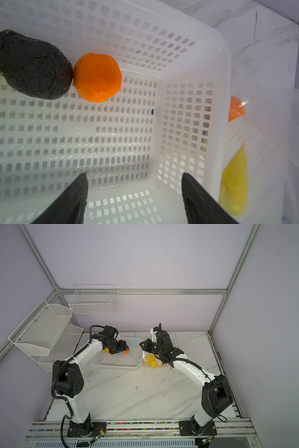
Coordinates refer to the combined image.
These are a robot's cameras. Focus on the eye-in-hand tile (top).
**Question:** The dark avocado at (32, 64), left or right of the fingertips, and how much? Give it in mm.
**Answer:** 96 millimetres left

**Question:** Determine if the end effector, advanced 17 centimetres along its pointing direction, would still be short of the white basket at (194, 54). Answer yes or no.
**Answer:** no

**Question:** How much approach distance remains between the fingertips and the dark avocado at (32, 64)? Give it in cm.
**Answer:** roughly 6.4 centimetres

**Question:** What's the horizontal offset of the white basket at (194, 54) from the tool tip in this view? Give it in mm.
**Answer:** 80 millimetres right

